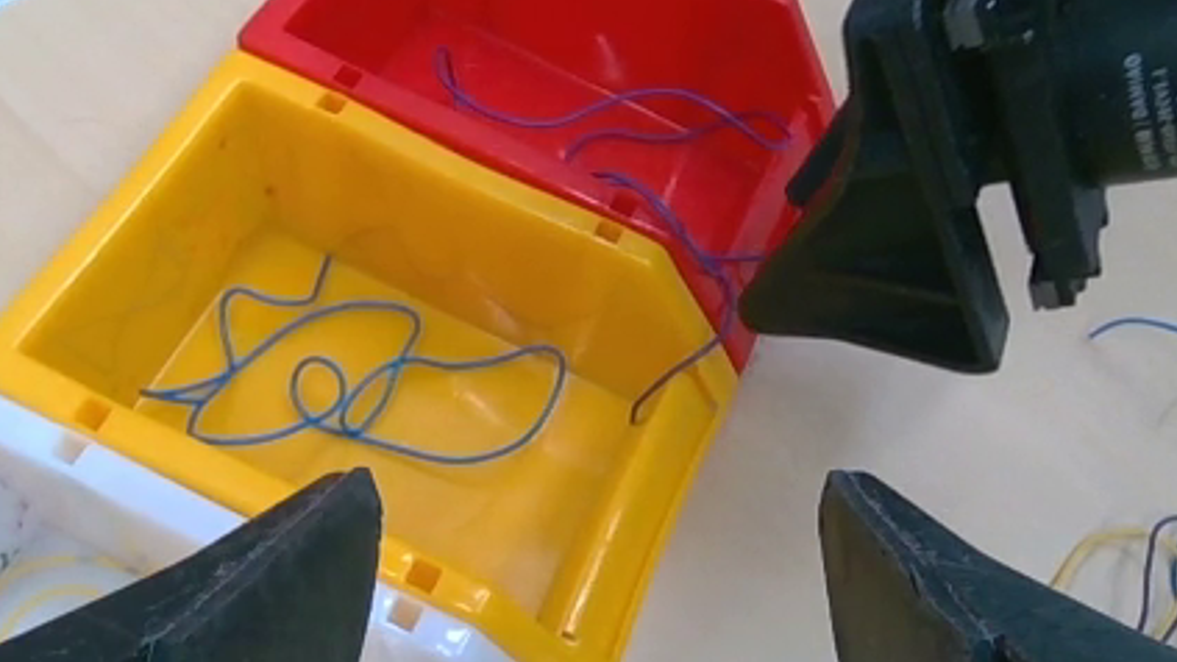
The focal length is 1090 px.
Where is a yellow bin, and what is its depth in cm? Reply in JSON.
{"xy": [276, 176], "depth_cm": 34.3}
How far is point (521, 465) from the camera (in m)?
0.357
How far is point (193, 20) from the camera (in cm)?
40.8
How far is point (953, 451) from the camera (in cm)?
40.0
